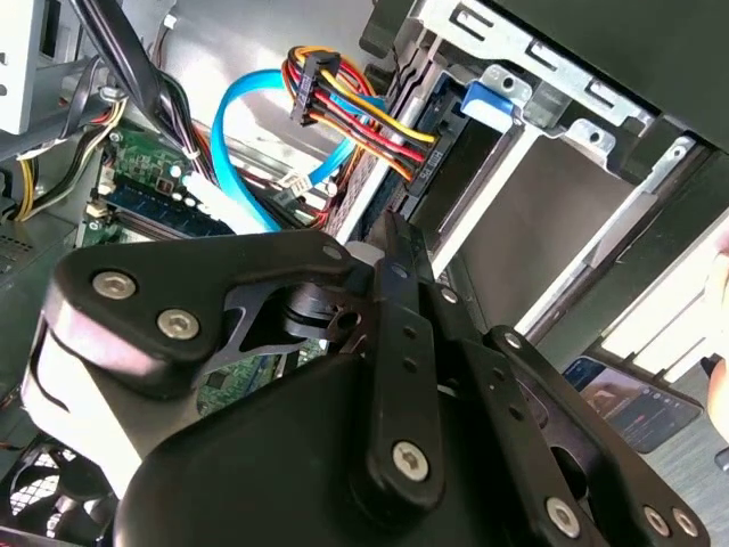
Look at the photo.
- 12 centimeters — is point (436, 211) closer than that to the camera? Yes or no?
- No.
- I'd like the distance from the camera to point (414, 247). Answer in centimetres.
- That's 14.4 centimeters.
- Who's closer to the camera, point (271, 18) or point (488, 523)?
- Closer: point (488, 523)
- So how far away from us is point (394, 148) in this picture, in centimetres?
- It's 15.2 centimeters away.
